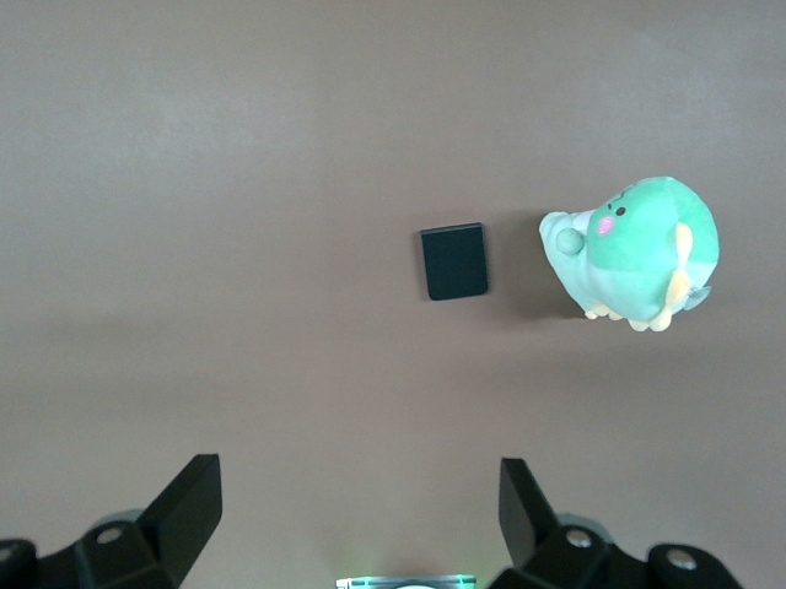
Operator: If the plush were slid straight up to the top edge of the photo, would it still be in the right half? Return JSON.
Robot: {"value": "yes"}
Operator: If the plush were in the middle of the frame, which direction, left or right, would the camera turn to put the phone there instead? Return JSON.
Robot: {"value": "left"}
